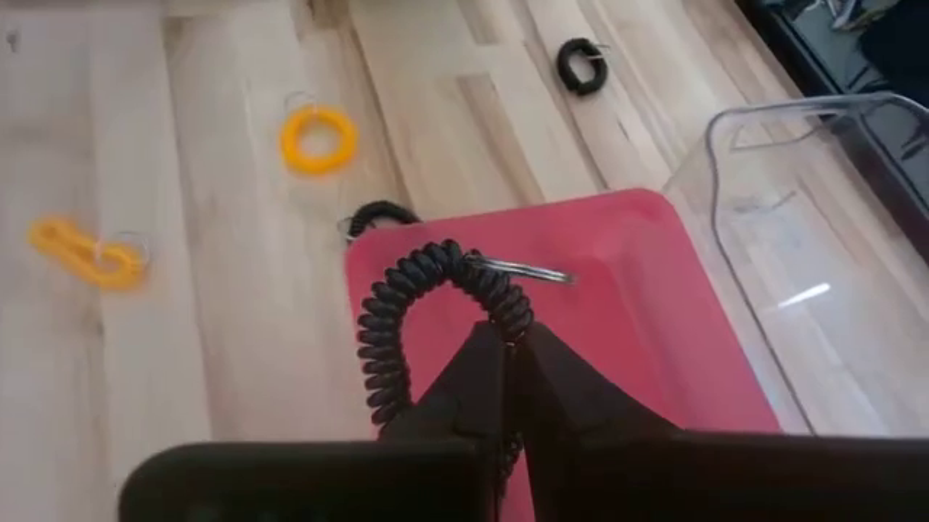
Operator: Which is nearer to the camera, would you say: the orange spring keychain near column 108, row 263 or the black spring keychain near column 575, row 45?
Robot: the orange spring keychain
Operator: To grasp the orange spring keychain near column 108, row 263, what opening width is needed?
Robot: ~0.022 m
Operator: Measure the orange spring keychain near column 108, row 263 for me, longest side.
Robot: ~0.067 m
